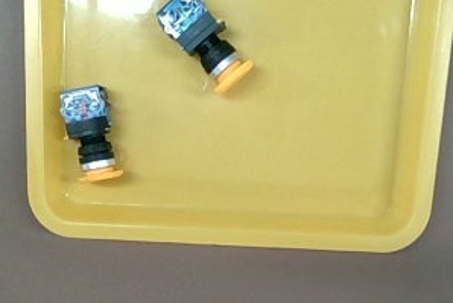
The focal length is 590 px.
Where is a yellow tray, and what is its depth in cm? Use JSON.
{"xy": [315, 154], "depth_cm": 50.4}
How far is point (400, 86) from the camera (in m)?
0.488
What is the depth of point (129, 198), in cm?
51.7
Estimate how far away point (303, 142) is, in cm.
50.1
